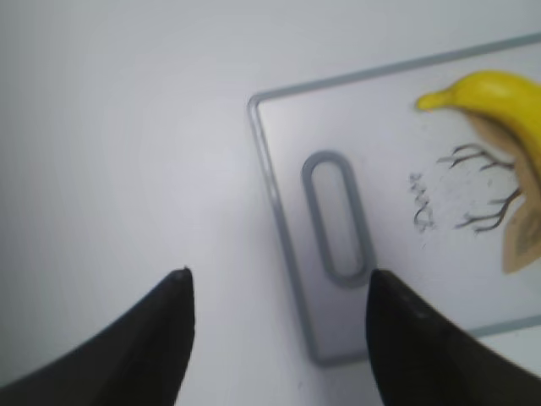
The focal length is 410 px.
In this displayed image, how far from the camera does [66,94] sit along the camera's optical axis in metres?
0.33

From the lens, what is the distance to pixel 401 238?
32.1 centimetres

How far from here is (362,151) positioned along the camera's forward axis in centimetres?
32.0

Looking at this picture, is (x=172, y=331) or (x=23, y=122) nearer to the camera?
(x=172, y=331)

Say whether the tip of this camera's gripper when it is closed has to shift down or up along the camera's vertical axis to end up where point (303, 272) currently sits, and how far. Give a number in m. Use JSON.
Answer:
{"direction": "down", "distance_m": 0.031}

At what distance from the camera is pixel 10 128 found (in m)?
0.33

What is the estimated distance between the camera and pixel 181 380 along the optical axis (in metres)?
0.11

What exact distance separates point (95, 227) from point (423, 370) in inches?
11.71

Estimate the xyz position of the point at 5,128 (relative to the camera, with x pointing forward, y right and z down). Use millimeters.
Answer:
(326, -208, -49)

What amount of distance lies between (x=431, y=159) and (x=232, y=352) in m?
0.21

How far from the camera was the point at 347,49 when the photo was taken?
32.5 cm

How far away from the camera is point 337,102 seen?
1.049 ft

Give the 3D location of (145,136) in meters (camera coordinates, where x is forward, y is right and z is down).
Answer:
(0.326, -0.099, -0.042)

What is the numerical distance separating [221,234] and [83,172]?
11.8cm

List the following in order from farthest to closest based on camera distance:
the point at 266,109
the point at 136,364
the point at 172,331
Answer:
1. the point at 266,109
2. the point at 172,331
3. the point at 136,364

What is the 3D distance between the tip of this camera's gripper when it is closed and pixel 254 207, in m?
0.21

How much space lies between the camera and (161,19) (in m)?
0.33

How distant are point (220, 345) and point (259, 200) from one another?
0.12 meters

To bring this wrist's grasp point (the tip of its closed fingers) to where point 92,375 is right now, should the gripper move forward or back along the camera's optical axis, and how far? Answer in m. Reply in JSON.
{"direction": "back", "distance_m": 0.053}

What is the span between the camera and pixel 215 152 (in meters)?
0.33

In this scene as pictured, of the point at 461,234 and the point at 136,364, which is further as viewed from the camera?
the point at 461,234

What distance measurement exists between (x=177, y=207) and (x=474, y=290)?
23.9 cm

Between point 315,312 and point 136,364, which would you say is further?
point 315,312

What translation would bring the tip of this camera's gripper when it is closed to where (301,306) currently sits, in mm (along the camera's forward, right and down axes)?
(204, 20, 58)

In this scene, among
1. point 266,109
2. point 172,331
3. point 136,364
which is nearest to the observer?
point 136,364

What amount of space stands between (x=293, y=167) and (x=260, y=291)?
10.1 centimetres

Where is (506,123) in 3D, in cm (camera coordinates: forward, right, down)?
(30.8, 17.2, -4.9)
